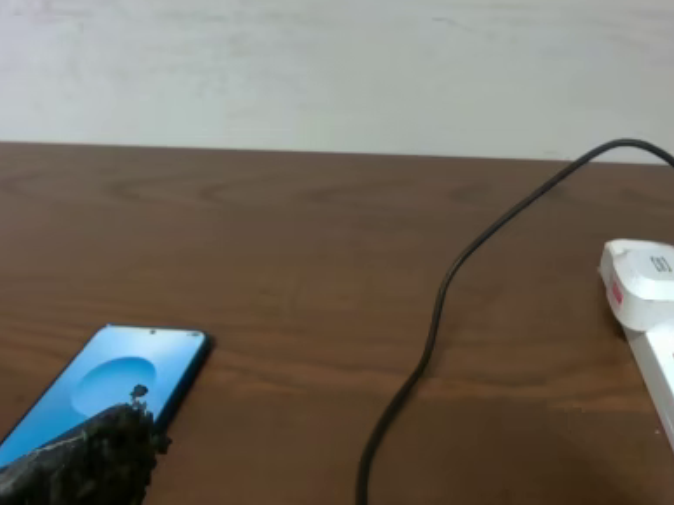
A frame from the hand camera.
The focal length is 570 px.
What's the depth of the point at [335, 453] in this frame? Report lengths in cm. Return JSON.
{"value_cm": 29.2}
Not the pixel distance, the real one: how far is the point at [47, 309] from the point at [168, 122]? Report lengths in cm. Return JSON.
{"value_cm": 29.5}
Depth of the point at [168, 122] from the viewer? Report lengths in cm. Return JSON.
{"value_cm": 64.7}
In terms of depth, which comes first from the camera: the point at [209, 364] or the point at [33, 7]? Return JSON.
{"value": "point at [209, 364]"}
